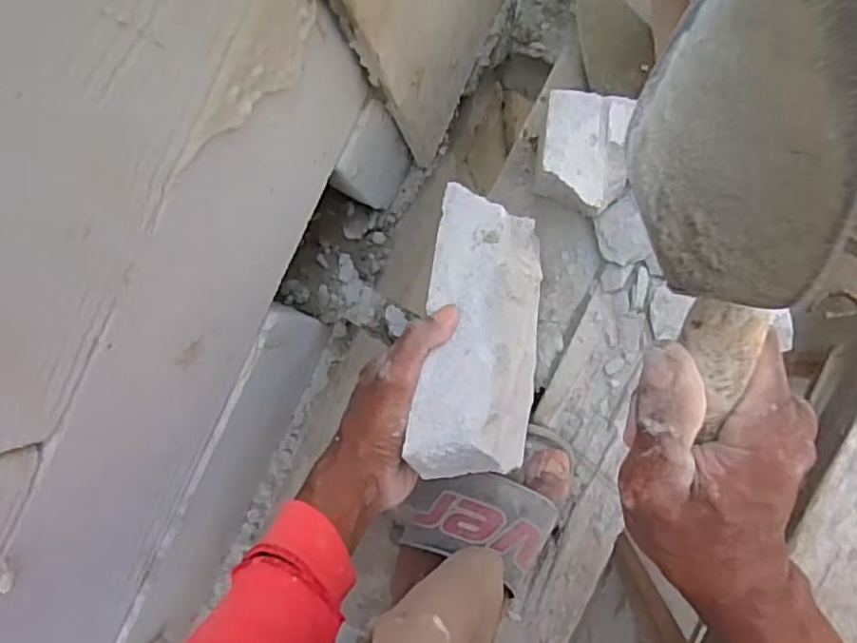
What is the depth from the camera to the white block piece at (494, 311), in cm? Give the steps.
Edge pixels: (483, 196), (438, 479)
Physical size across the view ≈ 21.5 cm
Size in the image = √((483 − 438)² + (479 − 196)²) = 287 px
Focal length ≈ 680 px
Distance from the camera = focal length × physical size / size in the image = 680 × 21.5 / 287 = 50.9 cm
